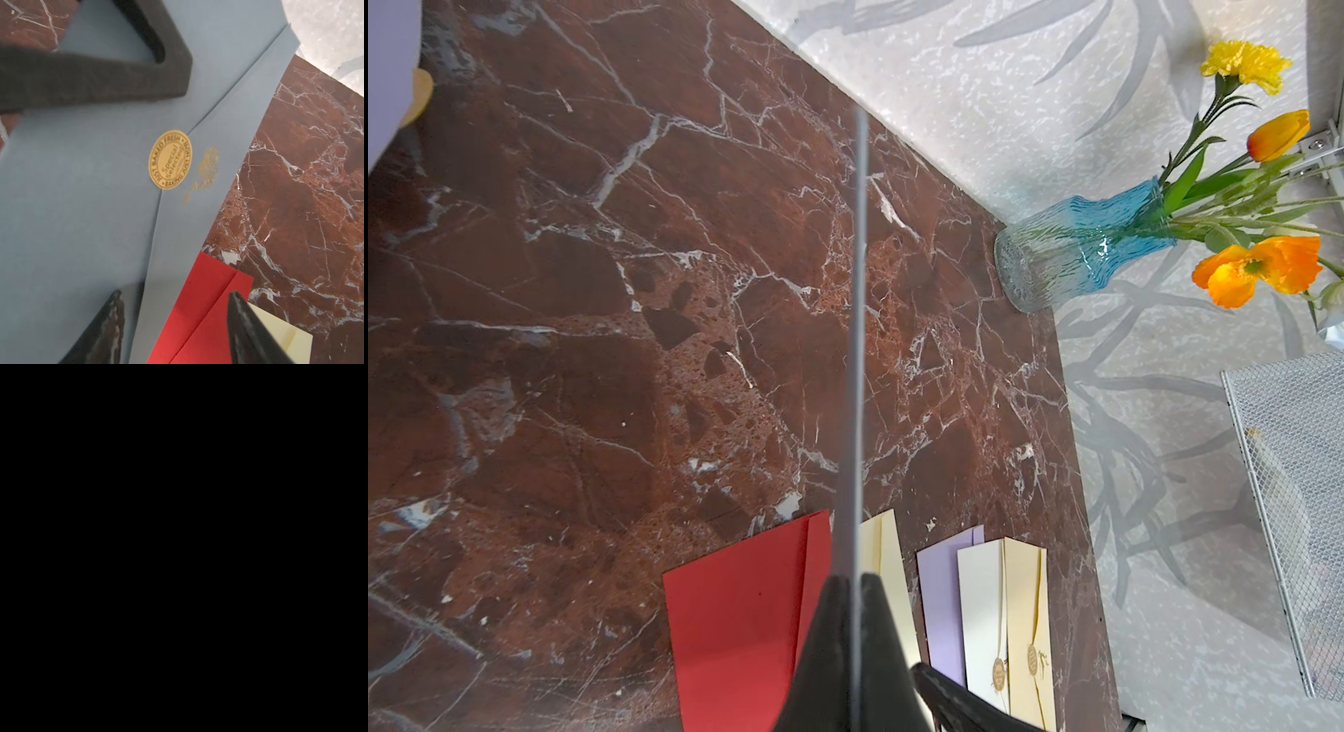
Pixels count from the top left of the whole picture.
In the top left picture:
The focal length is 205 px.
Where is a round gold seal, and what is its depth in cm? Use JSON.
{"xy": [171, 160], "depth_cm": 9.2}
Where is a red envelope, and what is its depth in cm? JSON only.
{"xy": [205, 299], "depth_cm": 20.1}
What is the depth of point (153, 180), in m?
0.089
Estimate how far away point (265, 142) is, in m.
0.289
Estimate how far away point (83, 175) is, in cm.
7.0
